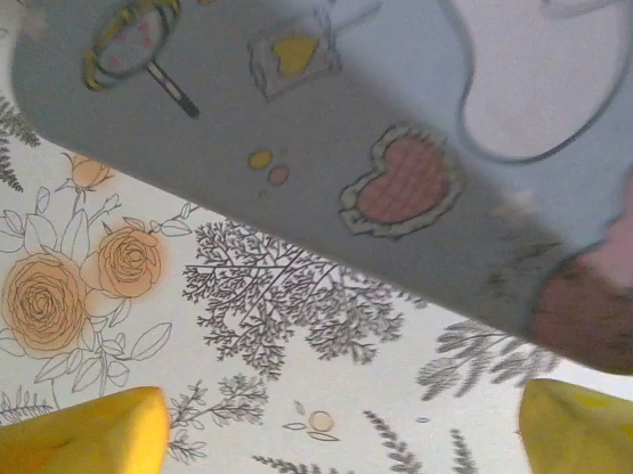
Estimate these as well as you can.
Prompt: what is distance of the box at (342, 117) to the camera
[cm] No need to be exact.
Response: 7

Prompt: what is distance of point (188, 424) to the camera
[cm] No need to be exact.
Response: 16

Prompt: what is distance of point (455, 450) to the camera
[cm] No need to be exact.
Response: 14

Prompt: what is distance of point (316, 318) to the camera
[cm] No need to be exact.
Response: 15

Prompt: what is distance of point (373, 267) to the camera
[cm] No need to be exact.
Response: 7

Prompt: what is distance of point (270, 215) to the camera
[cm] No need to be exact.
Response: 7

